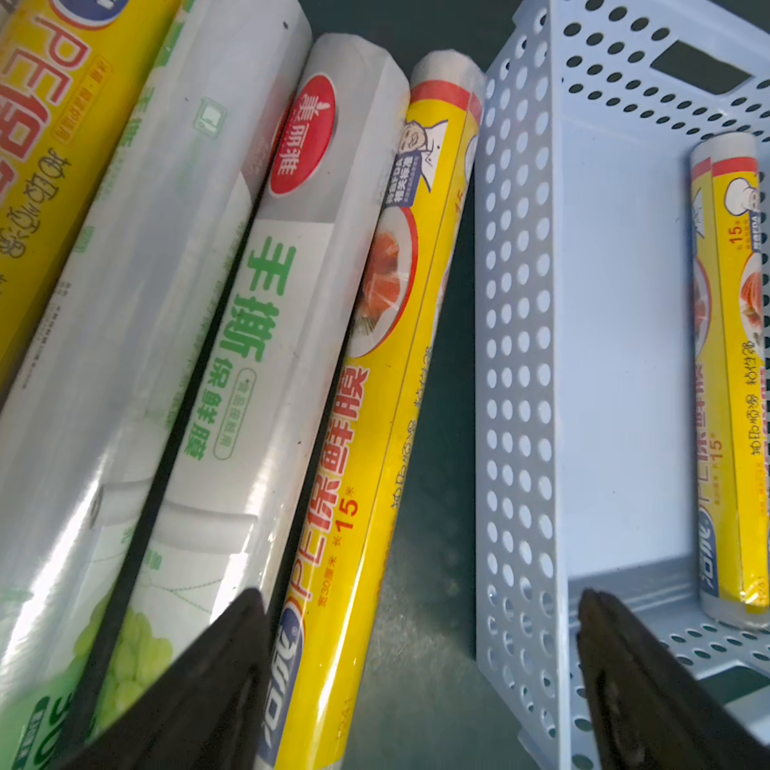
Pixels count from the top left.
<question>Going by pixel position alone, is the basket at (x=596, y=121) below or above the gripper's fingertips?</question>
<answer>above</answer>
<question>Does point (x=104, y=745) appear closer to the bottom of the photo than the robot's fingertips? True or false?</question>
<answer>true</answer>
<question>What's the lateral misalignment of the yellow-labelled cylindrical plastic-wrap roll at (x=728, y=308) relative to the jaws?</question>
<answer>right: 20.0 centimetres</answer>
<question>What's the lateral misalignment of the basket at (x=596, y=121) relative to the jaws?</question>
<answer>right: 11.1 centimetres</answer>
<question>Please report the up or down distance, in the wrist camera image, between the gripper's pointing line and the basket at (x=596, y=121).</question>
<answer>up: 9.7 centimetres</answer>
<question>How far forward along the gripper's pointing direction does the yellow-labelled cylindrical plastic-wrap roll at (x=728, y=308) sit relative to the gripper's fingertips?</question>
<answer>21.1 centimetres</answer>
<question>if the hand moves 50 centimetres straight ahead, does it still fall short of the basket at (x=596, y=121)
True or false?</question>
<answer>false</answer>
